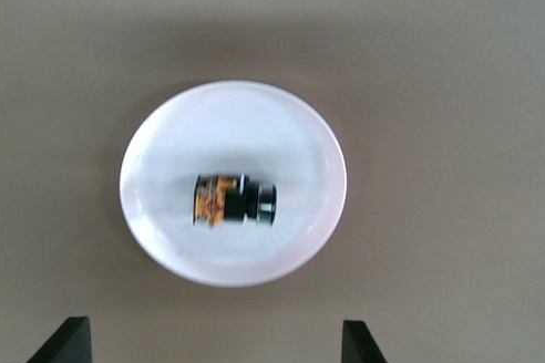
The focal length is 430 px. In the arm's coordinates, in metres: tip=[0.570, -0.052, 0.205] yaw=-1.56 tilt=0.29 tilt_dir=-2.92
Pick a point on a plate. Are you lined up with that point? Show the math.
Plate: at (229, 127)
Spot straight below the gripper: (216, 151)
Offset right in the image ≈ 0.011 m
Offset up in the image ≈ 0.020 m
Image right, in the arm's axes = (cos(yaw), sin(yaw)) = (cos(-1.56), sin(-1.56)) = (0.011, -1.000)
Image up, in the arm's axes = (-sin(yaw), cos(yaw)) = (1.000, 0.011)
Move = offset right × image right + offset up × image up = 0.011 × (0.011, -1.000) + 0.020 × (1.000, 0.011) = (0.020, -0.011) m
Goal = tip + move = (0.570, -0.052) + (0.020, -0.011) = (0.590, -0.063) m
Distance to move = √(0.020² + (-0.011)²) = 0.023 m
Lined up (within 0.02 m)? 0.023 ≥ 0.02, so no
